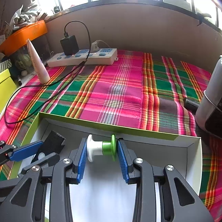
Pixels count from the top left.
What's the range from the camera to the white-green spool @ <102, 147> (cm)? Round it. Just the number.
11
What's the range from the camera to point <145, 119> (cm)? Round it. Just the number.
16
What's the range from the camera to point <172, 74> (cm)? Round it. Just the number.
23
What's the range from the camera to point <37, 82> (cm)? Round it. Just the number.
27
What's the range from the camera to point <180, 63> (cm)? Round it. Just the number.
27
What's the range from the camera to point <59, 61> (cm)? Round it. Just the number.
30
